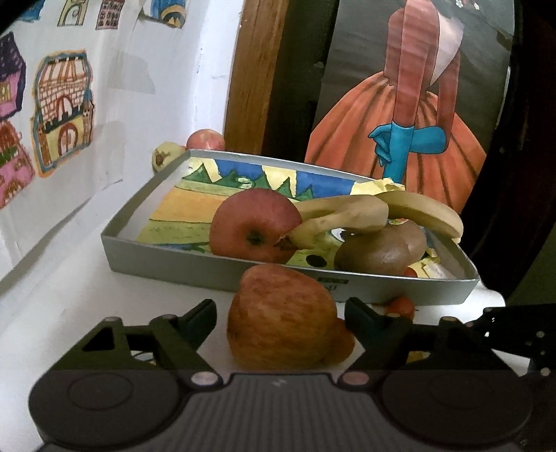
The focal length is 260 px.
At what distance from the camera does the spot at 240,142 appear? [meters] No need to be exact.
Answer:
0.46
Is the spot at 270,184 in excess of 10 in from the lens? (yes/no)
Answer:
yes
